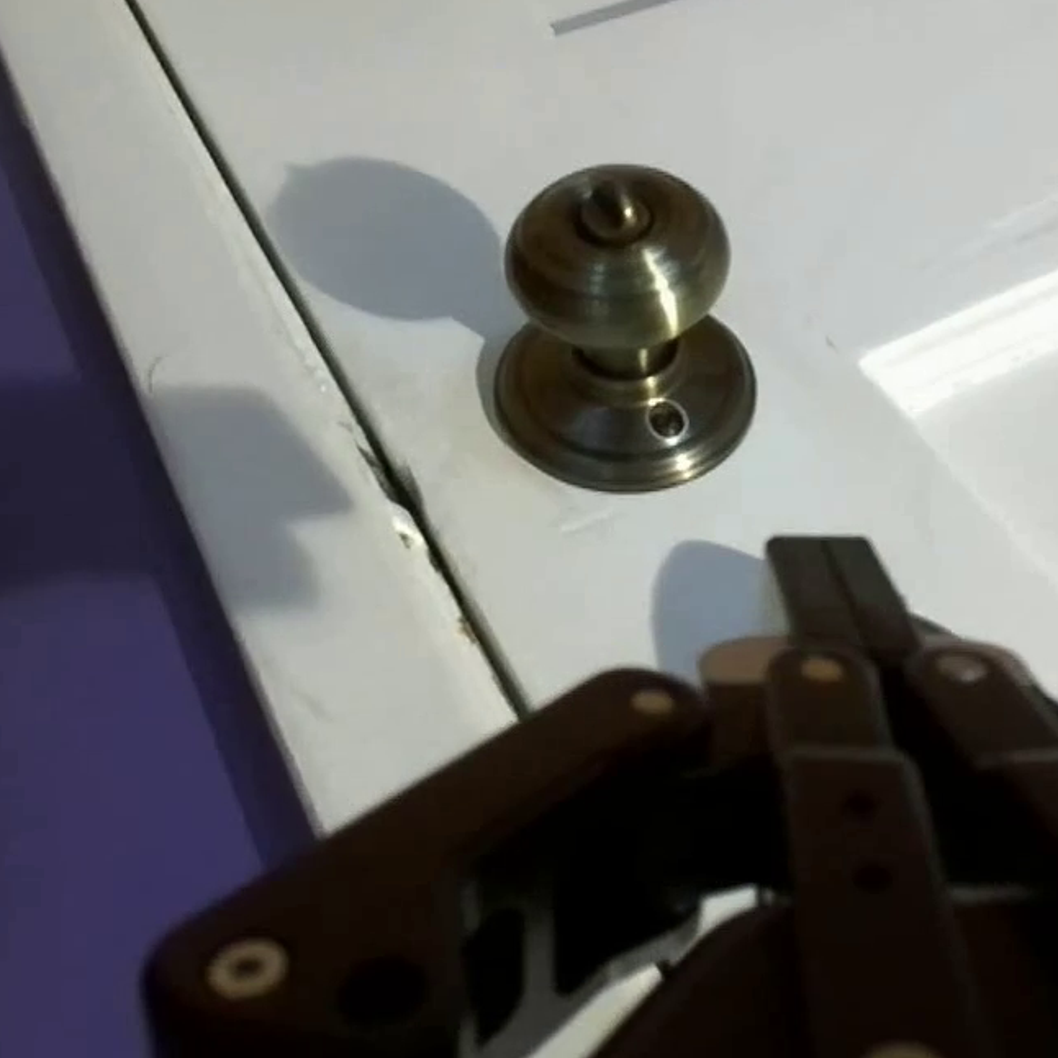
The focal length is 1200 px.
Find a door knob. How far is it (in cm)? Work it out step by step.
Pixel: (624, 370)
Edges: (623, 166), (623, 490)
Size in the image = 490 − 166 = 324 px
Real size ≈ 7.8 cm
Distance = focal length × real size / size in the image = 1200 × 7.8 / 324 = 28.9 cm
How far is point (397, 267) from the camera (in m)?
0.35
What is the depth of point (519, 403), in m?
0.31
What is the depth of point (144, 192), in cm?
35.3
